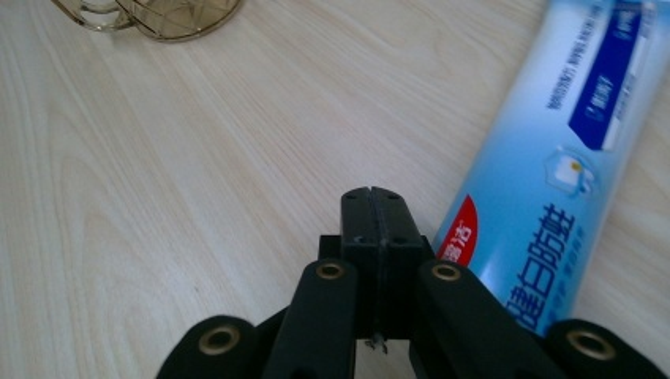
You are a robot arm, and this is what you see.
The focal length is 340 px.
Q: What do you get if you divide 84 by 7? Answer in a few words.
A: It makes 12
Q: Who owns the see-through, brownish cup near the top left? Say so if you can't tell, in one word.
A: Unknown
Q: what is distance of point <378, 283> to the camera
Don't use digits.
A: Seventy-six millimetres
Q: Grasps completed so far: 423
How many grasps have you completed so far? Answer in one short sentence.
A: I have completed 423 grasps so far.
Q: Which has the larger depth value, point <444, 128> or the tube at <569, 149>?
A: Point <444, 128>
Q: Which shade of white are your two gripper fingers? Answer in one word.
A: Black
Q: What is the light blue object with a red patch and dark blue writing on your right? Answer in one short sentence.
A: It looks like a tube of toothpaste.
